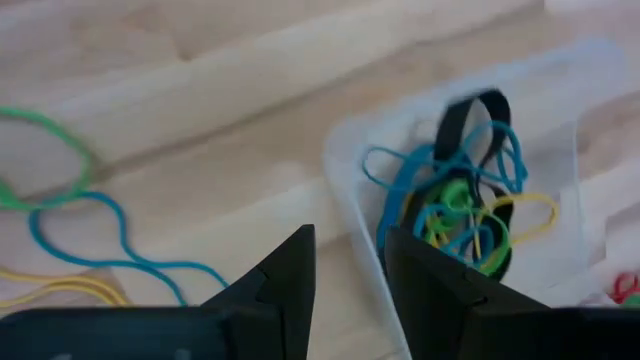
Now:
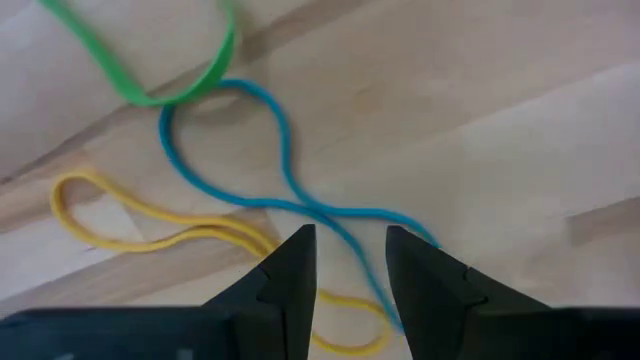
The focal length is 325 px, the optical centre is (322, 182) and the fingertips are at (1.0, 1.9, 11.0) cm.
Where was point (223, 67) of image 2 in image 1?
[82, 184]
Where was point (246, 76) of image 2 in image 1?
[98, 189]
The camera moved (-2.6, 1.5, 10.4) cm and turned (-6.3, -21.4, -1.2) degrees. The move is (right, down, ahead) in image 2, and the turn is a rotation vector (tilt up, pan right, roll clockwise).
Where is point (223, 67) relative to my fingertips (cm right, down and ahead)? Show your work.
Same point in image 1: (82, 184)
Lens distortion: small
Corrected for the turn = (82, 184) rotated by (6.3, 21.4, 1.2) degrees = (234, 147)
Shift in y = 147 - 67 = 80 px
Pixels from centre = 147 - 182 = -35 px
Depth = (focal length * move down - pixels from centre * move ahead) / shift = (325 * 1.5 - (-35) * 10.4) / 80 = (487.5 - (-364)) / 80 = 851.5 / 80 = 10.6 cm
Right of the camera = (x - centre x) * depth / focal length = (223 - 322) * 10.6 / 325 = -3.2 cm
Down from the camera = (y - centre y) * depth / focal length = (67 - 182) * 10.6 / 325 = -3.8 cm
Offset = (right, down, depth) - fingertips = (-3.2, -3.8, 10.6) - (1.0, 1.9, 11.0) = (-4.2, -5.7, -0.4) cm
Between the fingers? no
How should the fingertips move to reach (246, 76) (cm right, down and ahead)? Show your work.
Same point in image 1: (98, 189)
Lens distortion: small
Corrected for the turn = (98, 189) rotated by (6.3, 21.4, 1.2) degrees = (246, 152)
Shift in y = 152 - 76 = 76 px
Pixels from centre = 152 - 182 = -30 px
Depth = (focal length * move down - pixels from centre * move ahead) / shift = (325 * 1.5 - (-30) * 10.4) / 76 = (487.5 - (-312)) / 76 = 799.5 / 76 = 10.5 cm
Right of the camera = (x - centre x) * depth / focal length = (246 - 322) * 10.5 / 325 = -2.5 cm
Down from the camera = (y - centre y) * depth / focal length = (76 - 182) * 10.5 / 325 = -3.4 cm
Offset = (right, down, depth) - fingertips = (-2.5, -3.4, 10.5) - (1.0, 1.9, 11.0) = (-3.5, -5.3, -0.5) cm
Between the fingers? no
